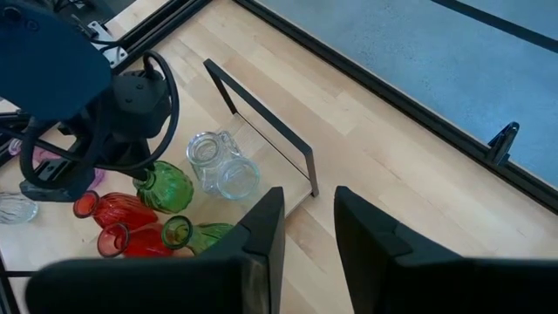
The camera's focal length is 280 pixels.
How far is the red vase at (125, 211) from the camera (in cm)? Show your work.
True span ≈ 11.1 cm
Opposite edges: (73, 208), (154, 213)
Apparent span = √((154 − 73)² + (213 − 208)²) = 81 px
Depth = focal length × true span / apparent span = 280 × 11.1 / 81 = 38.4 cm
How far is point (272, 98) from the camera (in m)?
0.558
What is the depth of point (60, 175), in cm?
23.8
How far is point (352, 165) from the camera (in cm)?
47.2
